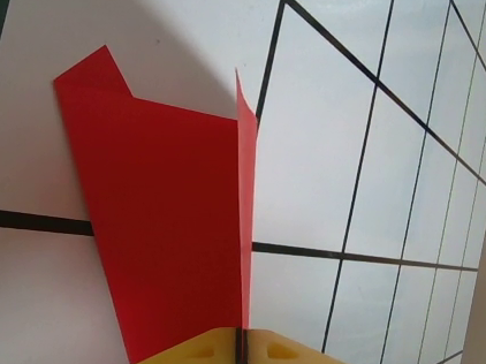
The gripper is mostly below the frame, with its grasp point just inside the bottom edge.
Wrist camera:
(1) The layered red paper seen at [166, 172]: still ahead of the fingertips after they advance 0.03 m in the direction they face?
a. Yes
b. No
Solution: a
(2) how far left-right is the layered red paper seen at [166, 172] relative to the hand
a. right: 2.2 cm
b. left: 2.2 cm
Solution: b
